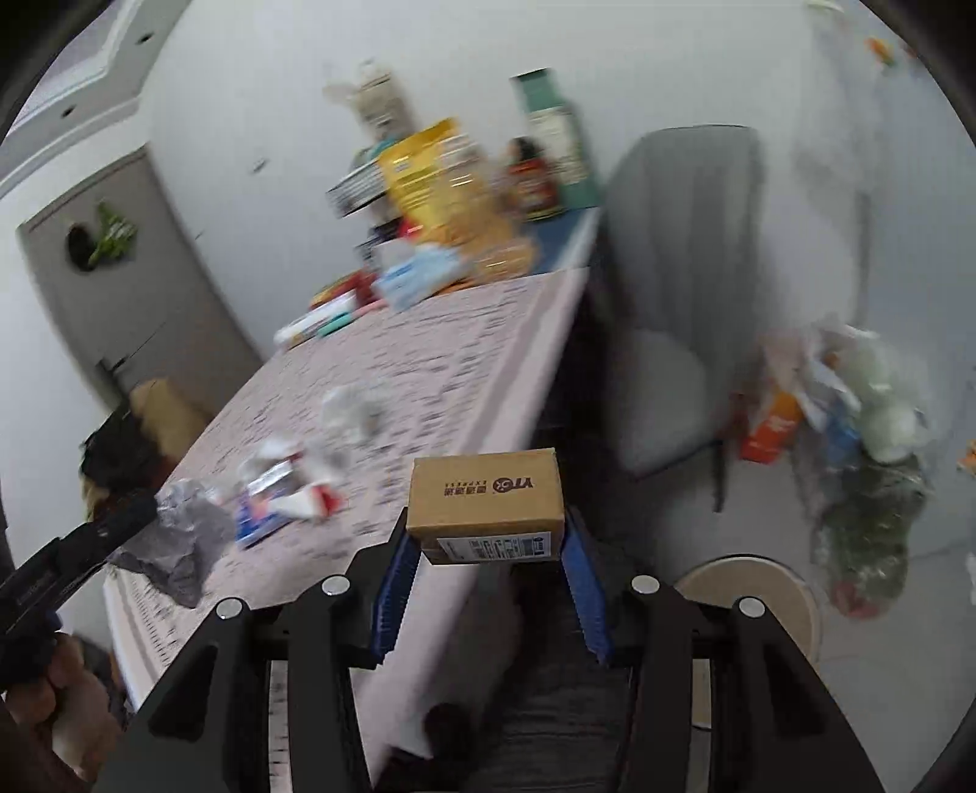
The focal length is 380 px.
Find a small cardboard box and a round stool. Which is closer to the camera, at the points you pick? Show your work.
Small cardboard box: pixel (479, 507), depth ≈ 10.2 cm
Round stool: pixel (720, 582), depth ≈ 43.1 cm
Compare the depths: 10.2 < 43.1
Closer: small cardboard box
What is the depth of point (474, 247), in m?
0.513
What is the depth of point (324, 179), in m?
0.969
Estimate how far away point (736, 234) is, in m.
0.375
